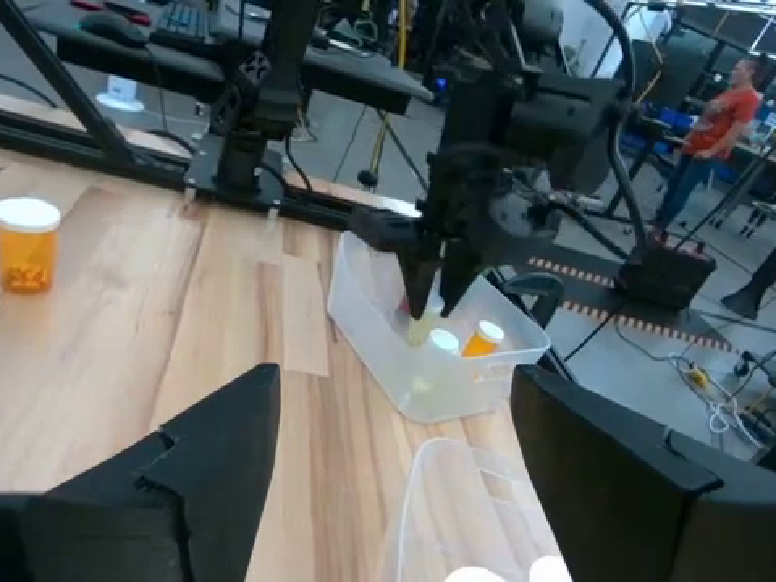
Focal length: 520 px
Please say if the orange medicine bottle at [28, 217] is on the left or right of the tool.
Left.
i need the depth for the orange medicine bottle at [28, 217]
395 millimetres.
